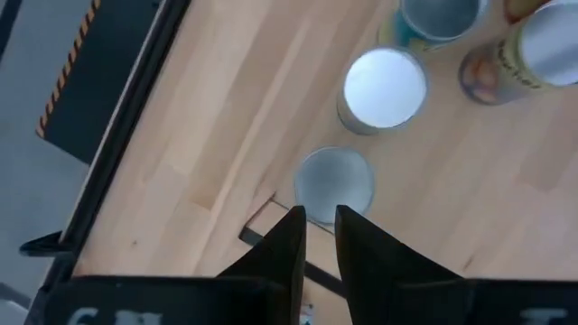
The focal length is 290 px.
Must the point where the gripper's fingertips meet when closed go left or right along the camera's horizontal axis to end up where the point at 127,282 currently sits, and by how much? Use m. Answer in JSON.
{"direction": "left", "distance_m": 0.030}

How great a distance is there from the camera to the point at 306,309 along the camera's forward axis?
38.1 centimetres

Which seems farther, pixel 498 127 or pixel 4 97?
pixel 4 97

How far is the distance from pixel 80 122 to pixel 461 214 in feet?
4.51

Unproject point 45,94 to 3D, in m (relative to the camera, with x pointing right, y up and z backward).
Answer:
(-1.127, 0.326, -1.323)

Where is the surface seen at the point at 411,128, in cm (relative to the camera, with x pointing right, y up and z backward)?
(15.1, 4.7, -36.9)

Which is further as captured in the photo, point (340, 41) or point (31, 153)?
point (31, 153)

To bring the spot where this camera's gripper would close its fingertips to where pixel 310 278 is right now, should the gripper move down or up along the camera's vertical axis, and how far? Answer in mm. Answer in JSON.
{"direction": "down", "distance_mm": 137}

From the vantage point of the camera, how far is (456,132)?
1.204 feet

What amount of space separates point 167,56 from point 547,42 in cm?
41.6

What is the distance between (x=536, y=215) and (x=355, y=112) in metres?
0.31

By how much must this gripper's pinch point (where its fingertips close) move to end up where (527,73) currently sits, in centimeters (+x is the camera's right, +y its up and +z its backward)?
(18.9, 9.7, -13.4)

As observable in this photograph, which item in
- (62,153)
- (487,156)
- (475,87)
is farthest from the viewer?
(62,153)

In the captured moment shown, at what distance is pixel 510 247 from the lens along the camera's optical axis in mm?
382

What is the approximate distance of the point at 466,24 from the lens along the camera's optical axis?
0.23 m

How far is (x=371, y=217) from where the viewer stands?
37.6 centimetres

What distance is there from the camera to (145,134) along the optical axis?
16.19 inches

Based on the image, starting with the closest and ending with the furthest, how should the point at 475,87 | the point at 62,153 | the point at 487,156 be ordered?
1. the point at 475,87
2. the point at 487,156
3. the point at 62,153

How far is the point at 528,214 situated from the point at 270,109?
0.37m

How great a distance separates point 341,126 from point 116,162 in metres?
0.32

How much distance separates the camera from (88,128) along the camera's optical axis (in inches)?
46.55

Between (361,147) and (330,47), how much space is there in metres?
0.14

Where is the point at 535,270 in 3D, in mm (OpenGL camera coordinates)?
(320, -138, -381)

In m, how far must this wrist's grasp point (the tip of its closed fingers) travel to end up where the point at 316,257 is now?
0.31

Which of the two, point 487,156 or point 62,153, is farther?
point 62,153

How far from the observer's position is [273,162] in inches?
15.74

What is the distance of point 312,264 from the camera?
1.315ft
